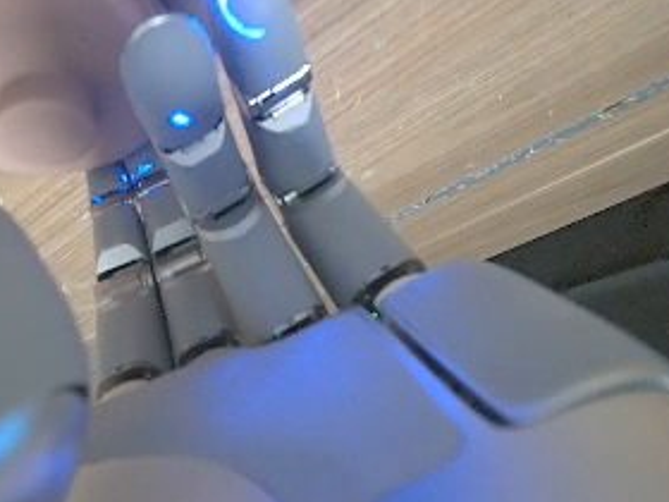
**What's the distance from my viewpoint to point (65, 94), in cm?**
11.3 centimetres

**what depth is point (667, 300) at
[cm]**
57.1 centimetres

**From where this photo was taken, how far away is point (400, 70), in cm?**
23.1 centimetres

**Work out whether point (655, 144) or point (53, 94) is the more distant one.**
Point (655, 144)

